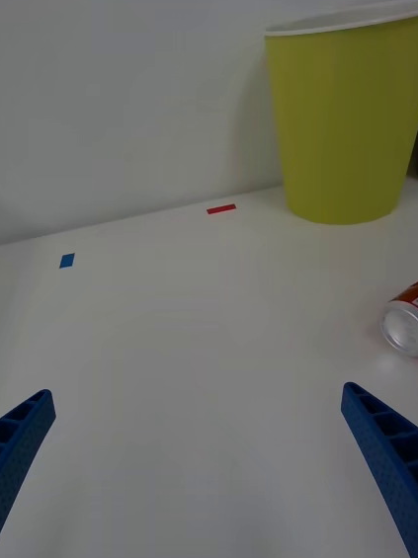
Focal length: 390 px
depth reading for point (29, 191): 61.0cm
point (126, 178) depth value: 61.9cm
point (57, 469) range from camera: 29.0cm
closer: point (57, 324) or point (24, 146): Point (57, 324)
